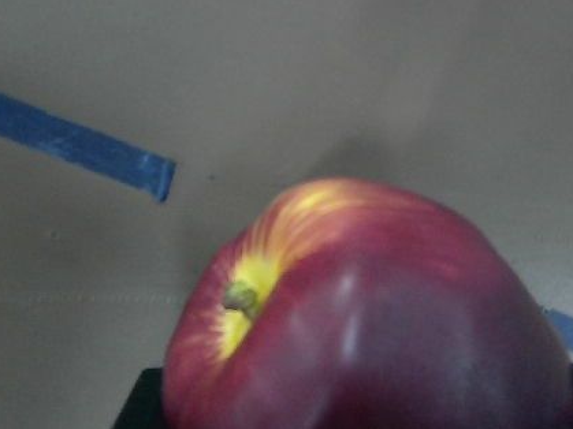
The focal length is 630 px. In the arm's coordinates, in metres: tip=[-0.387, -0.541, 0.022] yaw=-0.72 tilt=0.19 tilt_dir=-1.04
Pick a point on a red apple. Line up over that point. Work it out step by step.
Red apple: at (357, 340)
Where the gripper would land: (347, 342)
Error right in the picture: about -0.012 m
Error up in the picture: about 0.032 m
Picture right, in the arm's axes = (cos(yaw), sin(yaw)) = (cos(-0.72), sin(-0.72)) = (0.752, -0.659)
Picture up, in the arm's axes = (-sin(yaw), cos(yaw)) = (0.659, 0.752)
Move = error right * picture right + error up * picture up = -0.012 * (0.752, -0.659) + 0.032 * (0.659, 0.752) = (0.012, 0.032) m
New position = tip + move = (-0.387, -0.541) + (0.012, 0.032) = (-0.375, -0.509) m
Length of the move = sqrt(0.012^2 + 0.032^2) = 0.034 m
Lined up already (within 0.02 m)? 0.034 >= 0.02, so no
